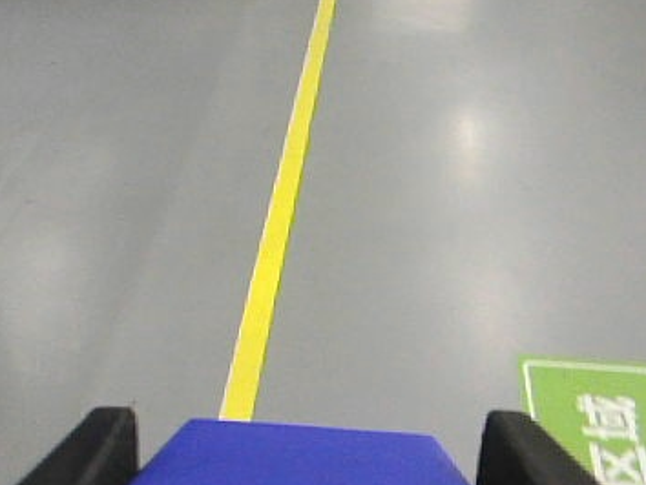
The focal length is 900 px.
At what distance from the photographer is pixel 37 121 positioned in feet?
7.71

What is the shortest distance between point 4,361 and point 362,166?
3.155ft

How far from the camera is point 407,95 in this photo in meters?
2.50

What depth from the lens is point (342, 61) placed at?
8.793 feet

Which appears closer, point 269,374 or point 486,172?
point 269,374

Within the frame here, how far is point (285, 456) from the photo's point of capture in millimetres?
130

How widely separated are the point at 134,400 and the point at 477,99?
1385 millimetres

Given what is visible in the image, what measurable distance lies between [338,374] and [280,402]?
121 millimetres

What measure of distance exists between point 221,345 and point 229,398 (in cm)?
13.9

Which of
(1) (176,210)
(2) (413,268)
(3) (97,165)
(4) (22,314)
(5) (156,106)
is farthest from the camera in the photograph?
(5) (156,106)

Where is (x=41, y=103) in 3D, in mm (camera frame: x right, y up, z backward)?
(-758, 376, -2436)

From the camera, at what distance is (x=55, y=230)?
6.366 ft

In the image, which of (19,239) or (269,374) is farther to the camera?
(19,239)

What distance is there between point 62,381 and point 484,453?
1.52m

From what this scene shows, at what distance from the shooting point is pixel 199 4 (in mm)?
3048

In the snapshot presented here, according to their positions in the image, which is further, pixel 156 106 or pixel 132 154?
pixel 156 106

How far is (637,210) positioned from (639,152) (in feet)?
0.91

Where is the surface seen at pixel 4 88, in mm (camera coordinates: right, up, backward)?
(-880, 427, -2506)

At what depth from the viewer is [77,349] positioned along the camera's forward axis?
5.358 feet

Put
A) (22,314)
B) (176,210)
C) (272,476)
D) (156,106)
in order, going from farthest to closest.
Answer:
(156,106), (176,210), (22,314), (272,476)

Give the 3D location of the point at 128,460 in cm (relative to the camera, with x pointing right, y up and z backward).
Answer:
(-2.5, -2.9, -11.8)

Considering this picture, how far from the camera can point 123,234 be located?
1937 mm

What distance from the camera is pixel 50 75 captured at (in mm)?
2574
